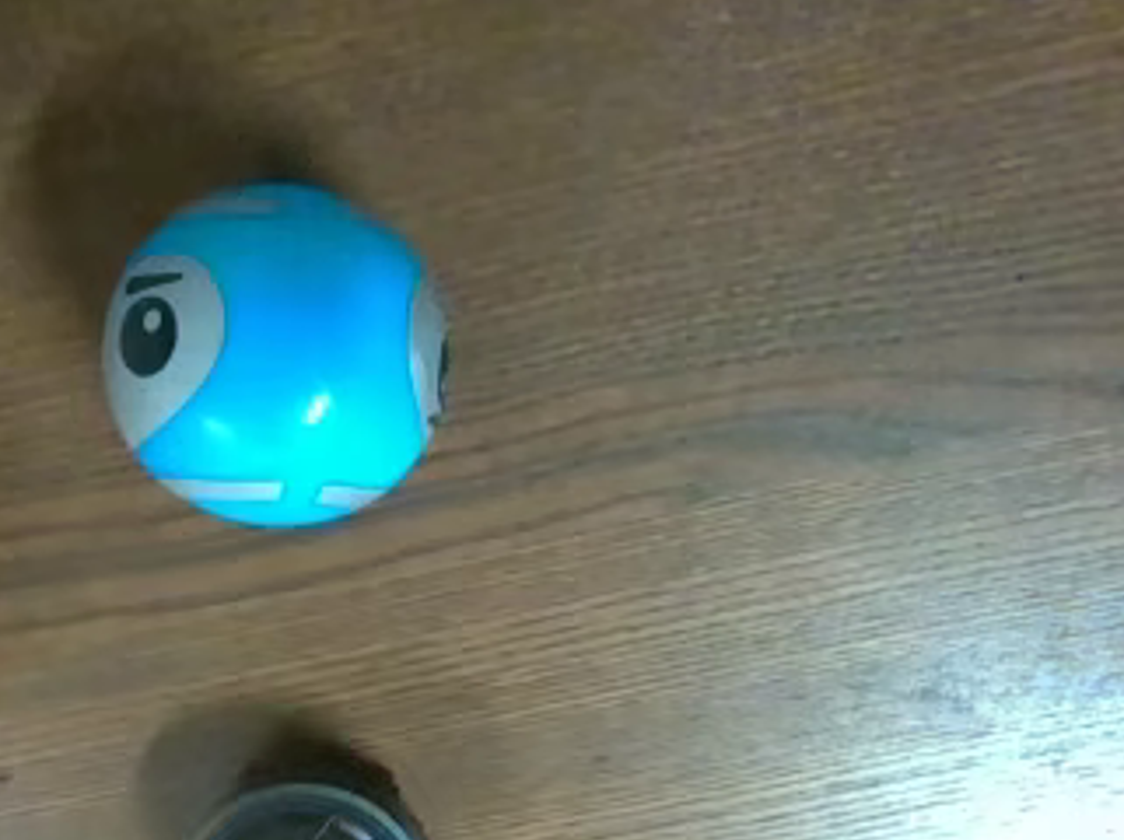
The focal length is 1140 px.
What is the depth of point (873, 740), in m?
0.26
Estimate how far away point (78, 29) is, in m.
0.22
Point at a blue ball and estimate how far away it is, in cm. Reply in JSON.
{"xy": [271, 320], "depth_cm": 17.8}
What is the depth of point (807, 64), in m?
0.22
